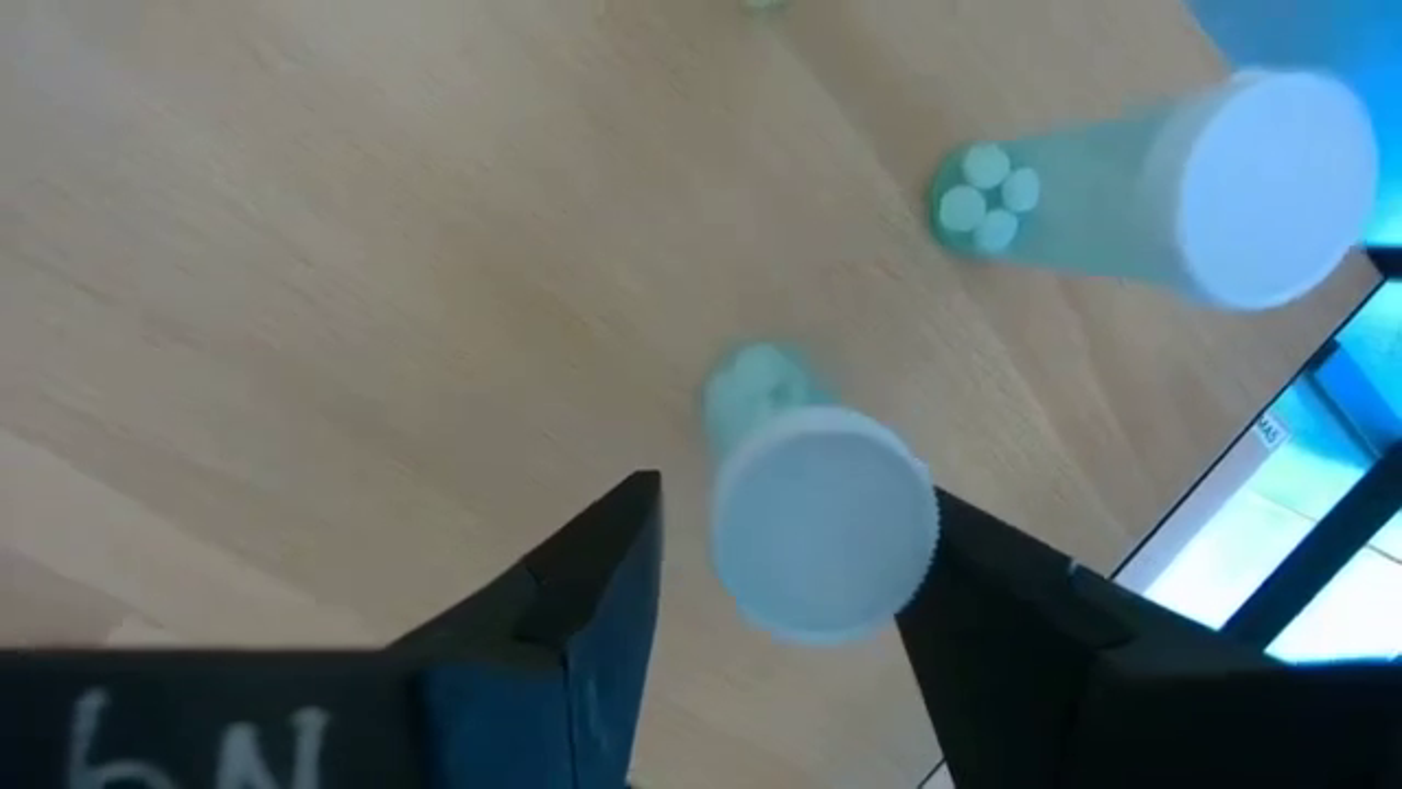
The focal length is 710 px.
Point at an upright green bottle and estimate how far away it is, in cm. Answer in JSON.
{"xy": [816, 527], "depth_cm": 7.4}
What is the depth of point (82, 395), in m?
0.113
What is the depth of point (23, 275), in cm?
10.8
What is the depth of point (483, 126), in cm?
11.6
